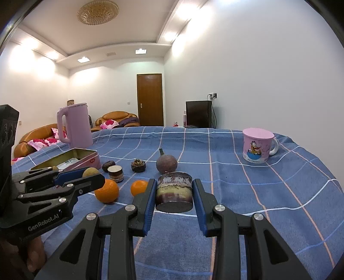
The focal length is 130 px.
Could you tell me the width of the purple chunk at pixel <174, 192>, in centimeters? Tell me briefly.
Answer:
The purple chunk at pixel <174, 192> is approximately 3.0 centimeters in width.
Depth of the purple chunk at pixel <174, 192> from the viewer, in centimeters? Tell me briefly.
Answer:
The purple chunk at pixel <174, 192> is at a depth of 10.1 centimeters.
